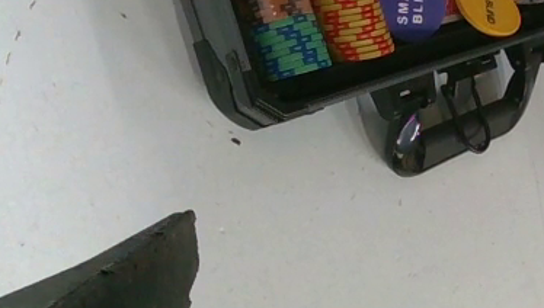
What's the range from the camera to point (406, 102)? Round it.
34 cm
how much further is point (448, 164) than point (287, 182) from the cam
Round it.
6 cm
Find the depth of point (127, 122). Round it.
31 cm
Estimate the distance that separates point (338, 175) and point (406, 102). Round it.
6 cm
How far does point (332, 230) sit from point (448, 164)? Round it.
10 cm
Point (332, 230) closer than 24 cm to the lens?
No
